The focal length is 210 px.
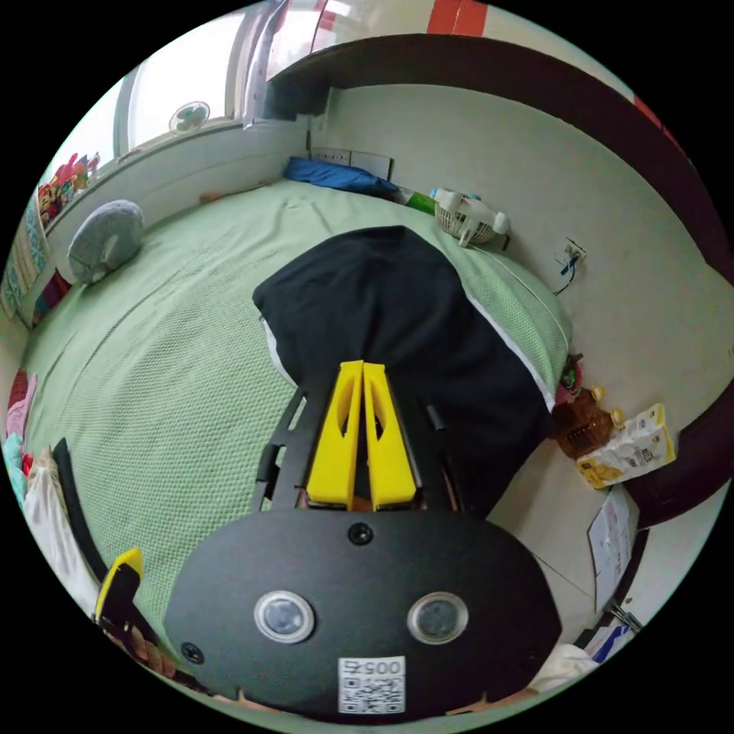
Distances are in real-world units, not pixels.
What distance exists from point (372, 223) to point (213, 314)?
21.67 inches

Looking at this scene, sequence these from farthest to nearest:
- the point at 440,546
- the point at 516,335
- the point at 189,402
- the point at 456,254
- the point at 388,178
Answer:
the point at 388,178, the point at 456,254, the point at 516,335, the point at 189,402, the point at 440,546

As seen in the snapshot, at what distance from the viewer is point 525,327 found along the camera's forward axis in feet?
1.40

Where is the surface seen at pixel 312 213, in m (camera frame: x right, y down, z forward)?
(-0.189, -0.550, 0.620)

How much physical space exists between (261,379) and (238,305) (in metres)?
0.18

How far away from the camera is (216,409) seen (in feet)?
0.83

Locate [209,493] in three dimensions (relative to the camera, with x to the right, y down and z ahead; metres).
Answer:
(-0.195, 0.152, 0.198)

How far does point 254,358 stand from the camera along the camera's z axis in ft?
0.98

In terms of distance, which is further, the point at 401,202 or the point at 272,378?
the point at 401,202

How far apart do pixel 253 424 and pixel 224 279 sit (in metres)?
0.35

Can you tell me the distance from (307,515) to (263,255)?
56.5 cm

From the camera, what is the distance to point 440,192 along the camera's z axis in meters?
0.53

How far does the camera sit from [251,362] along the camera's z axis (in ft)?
0.97

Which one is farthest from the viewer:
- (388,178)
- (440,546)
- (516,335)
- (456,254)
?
(388,178)

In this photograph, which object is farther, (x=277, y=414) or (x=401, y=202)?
(x=401, y=202)

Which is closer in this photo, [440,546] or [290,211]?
[440,546]

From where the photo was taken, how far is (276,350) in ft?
0.91

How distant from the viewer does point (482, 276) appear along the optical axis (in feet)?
1.67

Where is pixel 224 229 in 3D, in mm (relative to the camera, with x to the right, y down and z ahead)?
(-492, -489, 550)

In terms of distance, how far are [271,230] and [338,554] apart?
73.6 centimetres

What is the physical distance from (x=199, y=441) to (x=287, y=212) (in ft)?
2.58

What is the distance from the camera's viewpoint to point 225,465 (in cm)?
22.0

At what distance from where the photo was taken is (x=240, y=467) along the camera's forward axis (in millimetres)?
222
